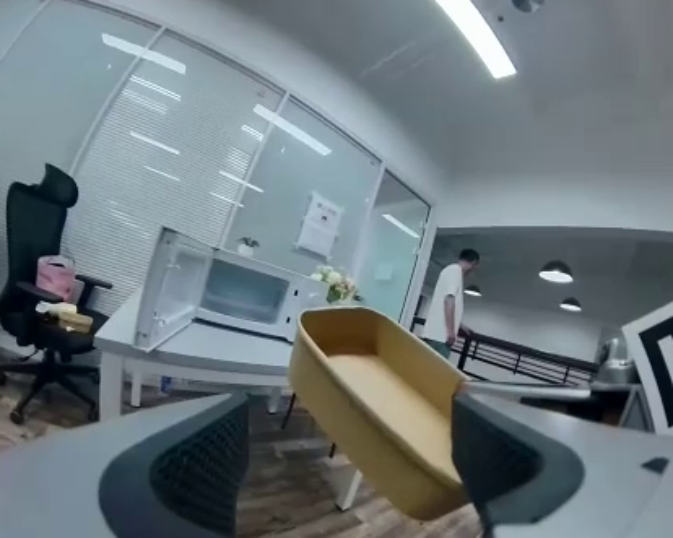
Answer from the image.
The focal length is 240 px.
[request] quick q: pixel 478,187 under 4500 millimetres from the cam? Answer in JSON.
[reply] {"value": true}
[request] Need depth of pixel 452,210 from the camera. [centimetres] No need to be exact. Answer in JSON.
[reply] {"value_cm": 285}
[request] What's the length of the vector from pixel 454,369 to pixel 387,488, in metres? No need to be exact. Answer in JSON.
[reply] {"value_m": 0.11}
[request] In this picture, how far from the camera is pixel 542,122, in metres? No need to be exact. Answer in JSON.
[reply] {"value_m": 2.12}
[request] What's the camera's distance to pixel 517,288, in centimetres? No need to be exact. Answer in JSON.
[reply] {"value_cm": 445}
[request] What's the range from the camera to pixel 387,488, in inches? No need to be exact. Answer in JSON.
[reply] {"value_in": 4}
